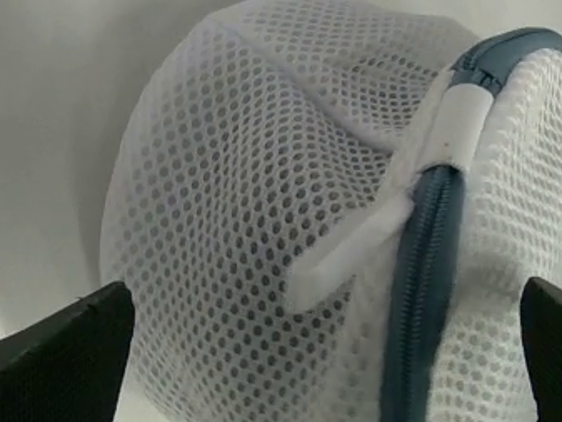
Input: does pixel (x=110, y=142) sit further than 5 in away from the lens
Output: Yes.
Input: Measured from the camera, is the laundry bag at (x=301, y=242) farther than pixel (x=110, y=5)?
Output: No.
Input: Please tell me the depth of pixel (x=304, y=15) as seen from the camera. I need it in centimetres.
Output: 18.7 cm.
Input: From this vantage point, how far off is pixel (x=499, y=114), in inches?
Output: About 5.6 in from the camera.
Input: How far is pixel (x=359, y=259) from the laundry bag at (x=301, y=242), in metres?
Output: About 0.017 m apart.
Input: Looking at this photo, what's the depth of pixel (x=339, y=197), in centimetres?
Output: Maybe 14.4 cm.
